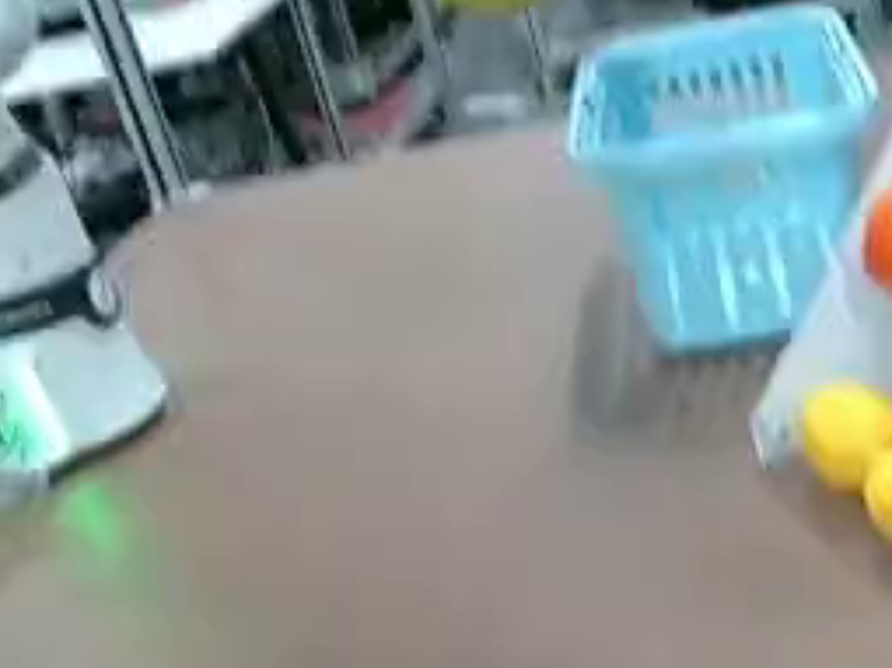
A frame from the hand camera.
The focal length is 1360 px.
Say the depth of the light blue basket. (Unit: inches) About 39.7 in
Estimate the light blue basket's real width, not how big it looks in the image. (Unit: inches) About 7.1 in
